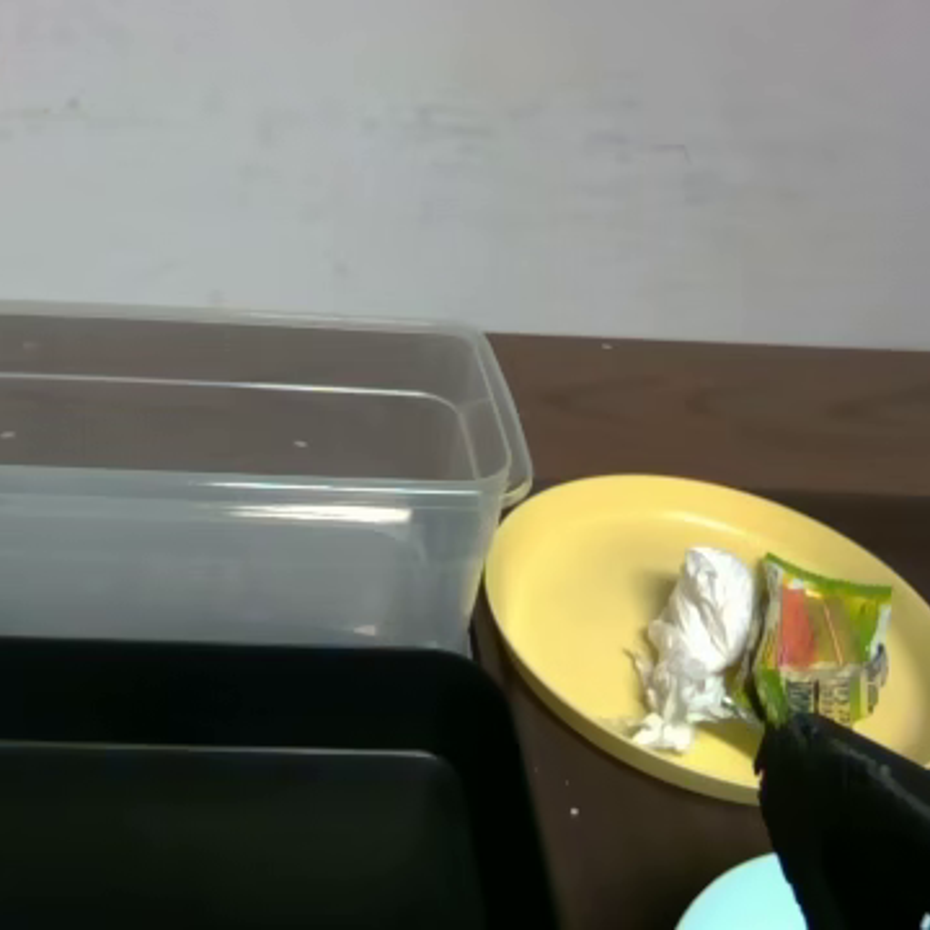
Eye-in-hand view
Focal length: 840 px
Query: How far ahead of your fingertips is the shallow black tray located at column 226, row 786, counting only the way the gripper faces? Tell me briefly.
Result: About 13.1 centimetres.
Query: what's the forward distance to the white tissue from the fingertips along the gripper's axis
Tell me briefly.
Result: It's 18.9 centimetres.
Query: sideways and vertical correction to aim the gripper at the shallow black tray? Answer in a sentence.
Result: Move 4.4 centimetres to the left and 14.4 centimetres down to align with the shallow black tray.
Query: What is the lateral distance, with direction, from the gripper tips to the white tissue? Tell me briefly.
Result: Roughly 13.1 centimetres to the right for the white tissue.
